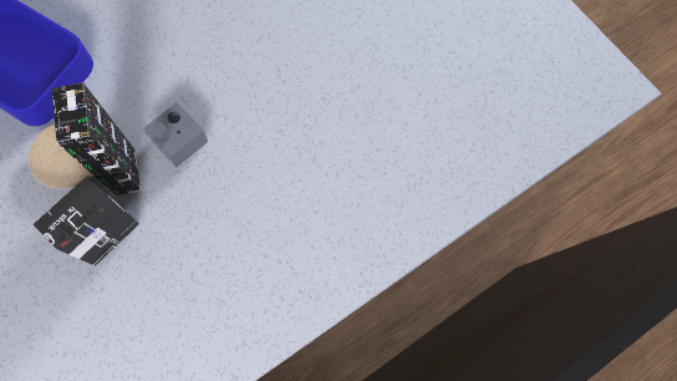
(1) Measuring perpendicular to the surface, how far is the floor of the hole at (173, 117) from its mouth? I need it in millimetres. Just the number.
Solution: 12
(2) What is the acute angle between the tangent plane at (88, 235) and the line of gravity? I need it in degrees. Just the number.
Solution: 0
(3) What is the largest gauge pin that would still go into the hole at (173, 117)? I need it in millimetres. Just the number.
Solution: 19
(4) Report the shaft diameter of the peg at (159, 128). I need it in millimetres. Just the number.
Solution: 17
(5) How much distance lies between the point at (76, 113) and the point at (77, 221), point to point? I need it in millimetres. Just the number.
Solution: 125
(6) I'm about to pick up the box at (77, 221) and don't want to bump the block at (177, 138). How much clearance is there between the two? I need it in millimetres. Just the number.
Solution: 92
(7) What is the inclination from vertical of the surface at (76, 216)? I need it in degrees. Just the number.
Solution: 90
